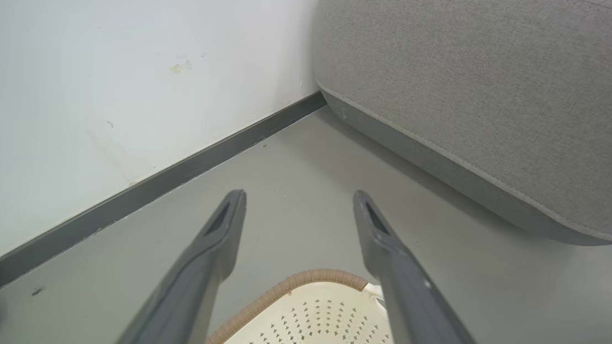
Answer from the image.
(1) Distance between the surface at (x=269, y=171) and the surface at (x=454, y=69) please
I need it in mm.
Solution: Estimated: 361 millimeters.
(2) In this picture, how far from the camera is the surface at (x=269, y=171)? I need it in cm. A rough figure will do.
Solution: Approximately 56 centimeters.
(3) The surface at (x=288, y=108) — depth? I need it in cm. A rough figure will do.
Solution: I'd say 64 centimeters.
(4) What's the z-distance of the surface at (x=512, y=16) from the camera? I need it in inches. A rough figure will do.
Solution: The depth is 11 inches.
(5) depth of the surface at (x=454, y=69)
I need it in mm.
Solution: About 348 millimeters from the camera.
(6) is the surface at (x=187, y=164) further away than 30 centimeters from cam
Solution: Yes.
